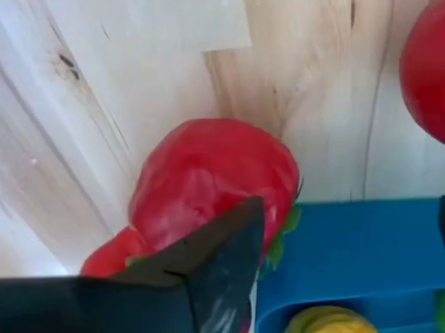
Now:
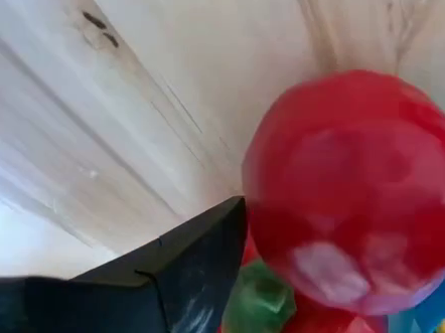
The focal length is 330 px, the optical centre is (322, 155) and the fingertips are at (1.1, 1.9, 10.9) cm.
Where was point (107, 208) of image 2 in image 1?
[37, 191]
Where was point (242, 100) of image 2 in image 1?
[162, 133]
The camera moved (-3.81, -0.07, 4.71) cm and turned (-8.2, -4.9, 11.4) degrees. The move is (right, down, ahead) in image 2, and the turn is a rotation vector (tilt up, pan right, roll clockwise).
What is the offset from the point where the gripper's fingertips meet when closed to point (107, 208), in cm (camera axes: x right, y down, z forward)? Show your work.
Same point in image 1: (37, 191)
Lens distortion: small
Corrected for the turn = (37, 191) rotated by (8.2, 4.9, -11.4) degrees = (94, 192)
Disparity in y = 192 - 208 = -16 px
Pixels from centre = 192 - 155 = 37 px
Depth = (focal length * move down - pixels from centre * move ahead) / disparity = (330 * (-0.07) - 37 * 4.71) / (-16) = (-23.1 - 174.27) / (-16) = -197.37 / (-16) = 12.3 cm
Right of the camera = (x - centre x) * depth / focal length = (107 - 322) * 12.3 / 330 = -8.0 cm
Down from the camera = (y - centre y) * depth / focal length = (208 - 155) * 12.3 / 330 = 2.0 cm
Offset = (right, down, depth) - fingertips = (-8.0, 2.0, 12.3) - (1.1, 1.9, 10.9) = (-9.1, 0.1, 1.4) cm
Would closing now pinch that exact spot? no
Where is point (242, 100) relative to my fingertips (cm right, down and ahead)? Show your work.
Same point in image 1: (162, 133)
Lens distortion: small
Corrected for the turn = (162, 133) rotated by (8.2, 4.9, -11.4) degrees = (188, 116)
Disparity in x = 188 - 242 = -54 px
Pixels from centre = 188 - 322 = -134 px
Depth = (focal length * move right - pixels from centre * move ahead) / disparity = (330 * (-3.81) - (-134) * 4.71) / (-54) = (-1257.3 - (-631.14)) / (-54) = -626.16 / (-54) = 11.6 cm
Right of the camera = (x - centre x) * depth / focal length = (242 - 322) * 11.6 / 330 = -2.8 cm
Down from the camera = (y - centre y) * depth / focal length = (100 - 155) * 11.6 / 330 = -1.9 cm
Offset = (right, down, depth) - fingertips = (-2.8, -1.9, 11.6) - (1.1, 1.9, 10.9) = (-3.9, -3.8, 0.7) cm
Would closing now pinch that exact spot? no
